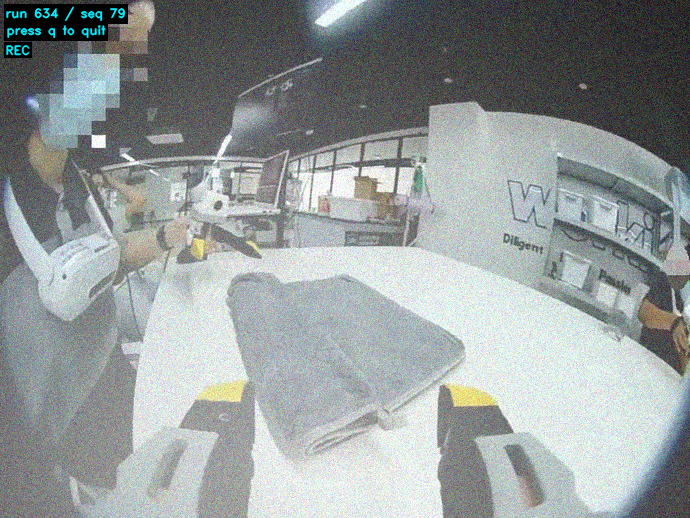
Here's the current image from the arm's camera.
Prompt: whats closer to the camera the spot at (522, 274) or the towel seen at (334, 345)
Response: The towel seen at (334, 345)

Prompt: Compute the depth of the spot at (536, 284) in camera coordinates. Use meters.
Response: 1.93 metres

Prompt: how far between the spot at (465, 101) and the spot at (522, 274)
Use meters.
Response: 2.33 metres

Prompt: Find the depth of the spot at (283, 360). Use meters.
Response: 0.21 metres

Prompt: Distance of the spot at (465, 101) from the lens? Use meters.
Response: 2.01 metres

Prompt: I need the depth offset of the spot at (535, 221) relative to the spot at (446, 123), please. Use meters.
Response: -0.38 metres

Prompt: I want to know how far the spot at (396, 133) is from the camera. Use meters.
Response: 3.51 metres

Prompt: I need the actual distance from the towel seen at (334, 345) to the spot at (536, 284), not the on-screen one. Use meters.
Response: 2.75 metres

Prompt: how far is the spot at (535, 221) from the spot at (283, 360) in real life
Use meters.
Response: 2.89 metres

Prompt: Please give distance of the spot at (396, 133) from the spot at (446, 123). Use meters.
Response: 1.45 metres

